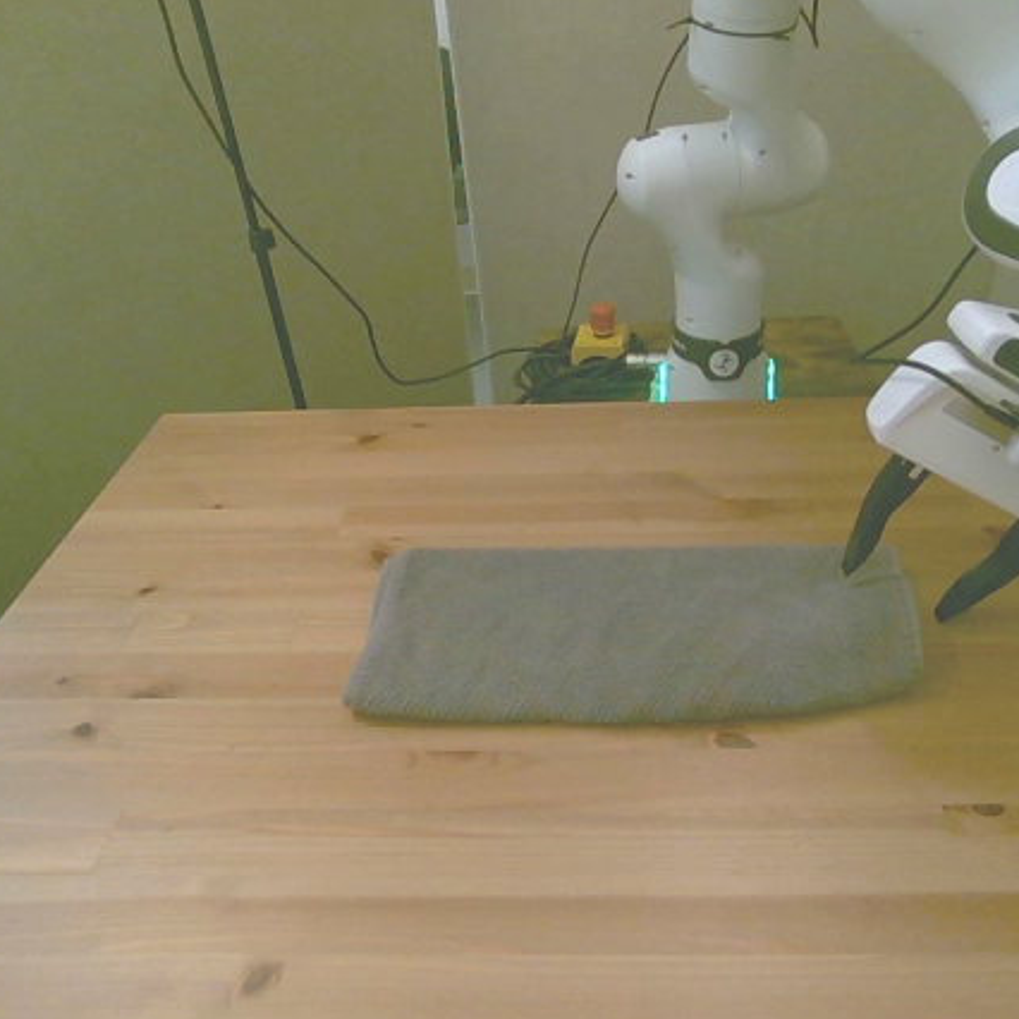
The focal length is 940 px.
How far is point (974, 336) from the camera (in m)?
0.58
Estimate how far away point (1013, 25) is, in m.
0.69
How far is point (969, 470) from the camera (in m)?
0.62
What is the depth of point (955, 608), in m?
0.68
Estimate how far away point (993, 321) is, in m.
0.58
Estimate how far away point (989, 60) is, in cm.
70.7
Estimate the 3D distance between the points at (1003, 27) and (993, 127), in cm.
7.0
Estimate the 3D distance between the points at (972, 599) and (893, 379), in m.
0.18
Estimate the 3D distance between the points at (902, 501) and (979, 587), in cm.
9.5
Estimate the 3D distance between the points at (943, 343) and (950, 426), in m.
0.05
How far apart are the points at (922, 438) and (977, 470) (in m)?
0.04
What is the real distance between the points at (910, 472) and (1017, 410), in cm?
7.7
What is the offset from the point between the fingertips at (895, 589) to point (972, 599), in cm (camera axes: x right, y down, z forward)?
5.1, 0.5, -1.2
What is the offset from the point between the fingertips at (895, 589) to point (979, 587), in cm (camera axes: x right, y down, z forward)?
5.4, -0.4, -1.7
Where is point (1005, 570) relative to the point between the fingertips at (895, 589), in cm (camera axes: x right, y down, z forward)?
7.0, -1.6, -2.4
